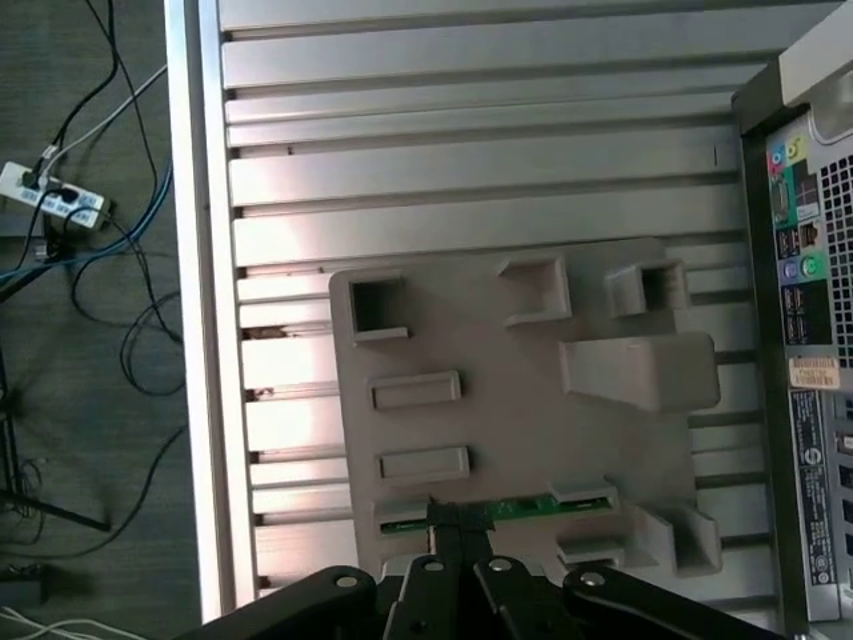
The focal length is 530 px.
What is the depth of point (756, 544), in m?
0.336
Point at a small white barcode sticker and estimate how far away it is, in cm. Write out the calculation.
Position in the image: (807, 372)
Edges: (789, 373), (839, 373)
Size in the image = 839 - 789 = 50 px
Actual size ~ 3.0 cm
Depth = focal length * actual size / size in the image = 530 * 3.0 / 50 = 31.8 cm
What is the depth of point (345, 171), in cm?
34.3
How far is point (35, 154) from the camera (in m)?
1.183
